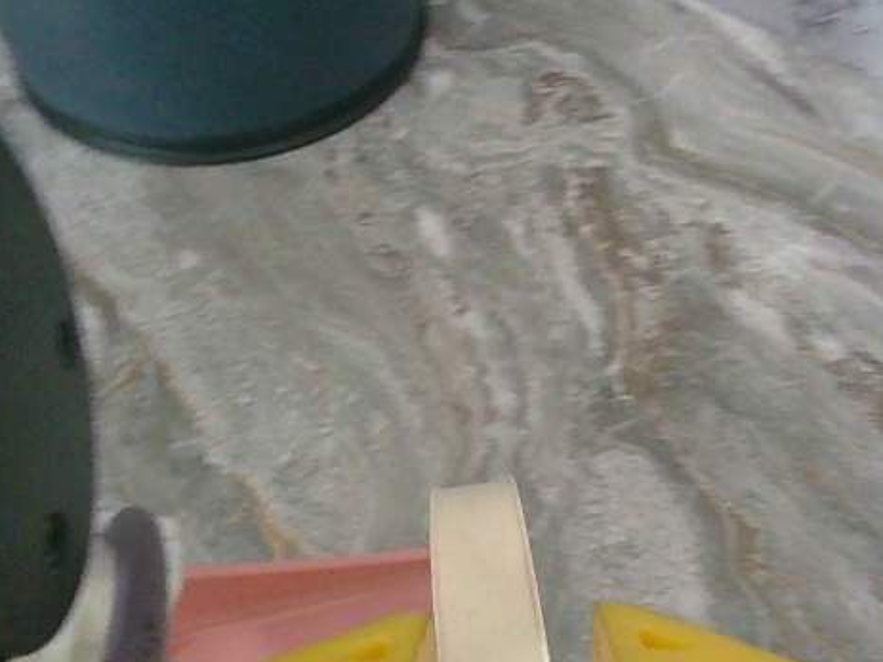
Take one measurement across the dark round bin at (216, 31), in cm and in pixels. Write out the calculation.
Physical span: about 20.4 cm
Opposite edges: (2, 33), (422, 33)
Apparent span = 422 - 2 = 420 px
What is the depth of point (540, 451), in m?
0.30
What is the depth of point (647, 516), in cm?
28.5
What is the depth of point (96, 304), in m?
0.33
